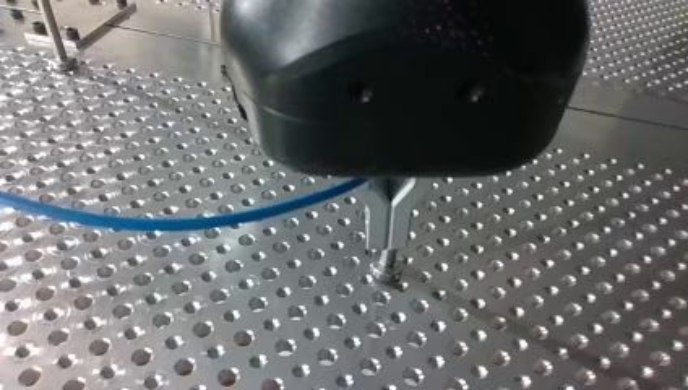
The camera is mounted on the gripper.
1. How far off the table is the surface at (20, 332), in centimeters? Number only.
0.0
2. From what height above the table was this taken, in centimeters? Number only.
20.5
